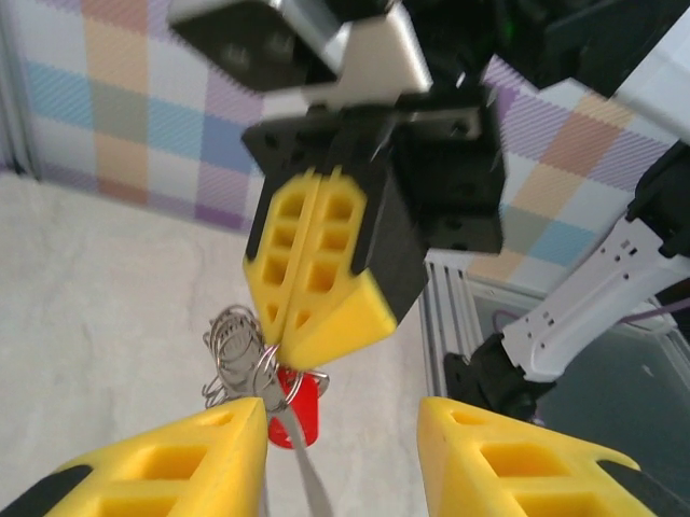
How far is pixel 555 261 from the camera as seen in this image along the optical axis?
0.800m

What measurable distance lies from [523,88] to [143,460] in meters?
0.674

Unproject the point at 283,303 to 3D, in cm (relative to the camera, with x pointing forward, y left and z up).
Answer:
(13.9, 1.8, -1.4)

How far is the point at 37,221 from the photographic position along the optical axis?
615mm

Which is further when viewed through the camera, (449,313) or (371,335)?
(449,313)

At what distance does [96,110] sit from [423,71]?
686 mm

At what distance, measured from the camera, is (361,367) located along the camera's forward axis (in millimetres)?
594

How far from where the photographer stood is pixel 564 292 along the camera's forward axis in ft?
1.475

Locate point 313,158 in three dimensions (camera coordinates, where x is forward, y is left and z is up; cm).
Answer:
(15.7, 1.0, 3.8)

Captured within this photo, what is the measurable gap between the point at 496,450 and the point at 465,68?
0.175m

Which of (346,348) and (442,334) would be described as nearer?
(346,348)

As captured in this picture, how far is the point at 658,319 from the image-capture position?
86.6 cm

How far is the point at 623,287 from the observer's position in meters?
0.399

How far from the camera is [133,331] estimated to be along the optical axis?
0.533m

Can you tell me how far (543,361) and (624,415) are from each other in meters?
0.346

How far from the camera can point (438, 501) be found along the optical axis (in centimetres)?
7.8

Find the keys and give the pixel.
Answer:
(293, 407)
